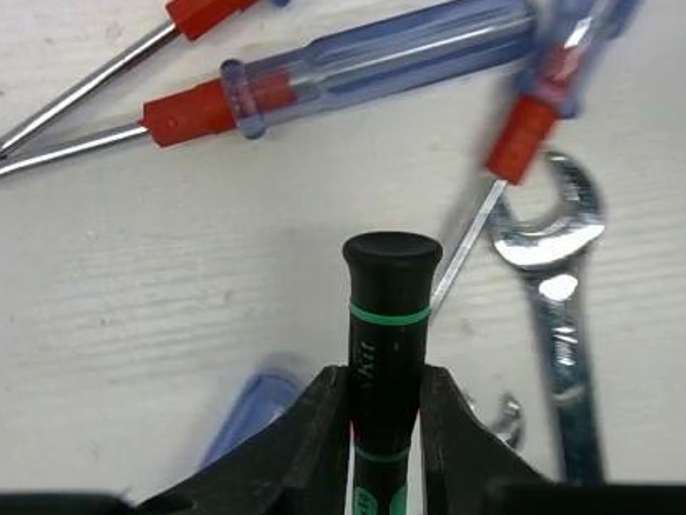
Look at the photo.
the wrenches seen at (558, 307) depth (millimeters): 195
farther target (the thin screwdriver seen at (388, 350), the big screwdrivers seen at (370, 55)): big screwdrivers
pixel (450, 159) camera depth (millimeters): 186
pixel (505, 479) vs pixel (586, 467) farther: pixel (586, 467)
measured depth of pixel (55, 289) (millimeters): 196
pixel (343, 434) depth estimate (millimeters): 113
